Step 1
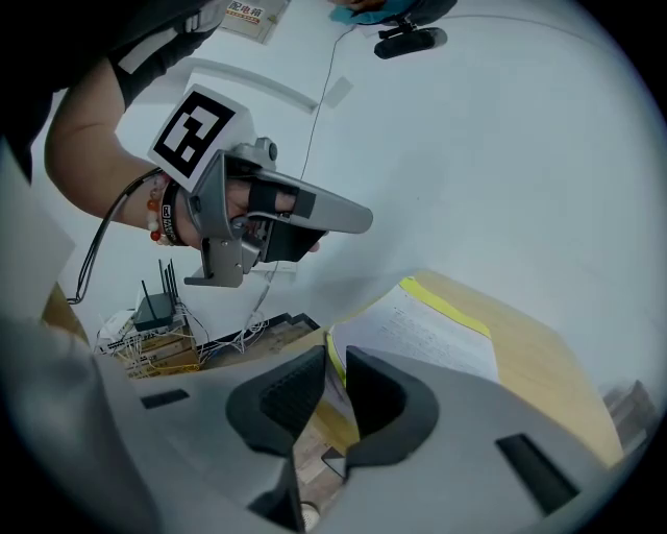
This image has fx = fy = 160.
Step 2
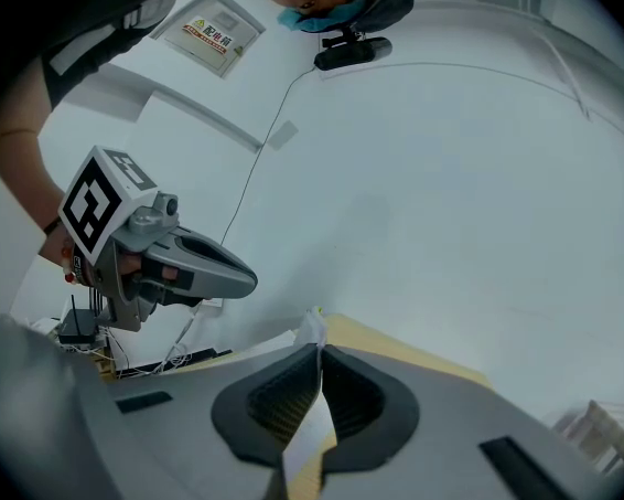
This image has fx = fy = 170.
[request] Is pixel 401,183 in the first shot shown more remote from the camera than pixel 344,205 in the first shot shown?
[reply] Yes.
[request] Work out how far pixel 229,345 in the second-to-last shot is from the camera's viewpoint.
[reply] Maybe 30.7 in.
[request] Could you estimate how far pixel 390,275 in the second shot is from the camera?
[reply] It's 21.8 in away.
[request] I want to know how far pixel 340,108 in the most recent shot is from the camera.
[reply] 30.5 in, roughly.
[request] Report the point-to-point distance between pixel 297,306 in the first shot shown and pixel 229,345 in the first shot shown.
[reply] Straight line: 20.8 in.
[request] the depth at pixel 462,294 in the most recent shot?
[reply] Around 16.1 in.
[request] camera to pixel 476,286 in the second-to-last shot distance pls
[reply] About 17.7 in.
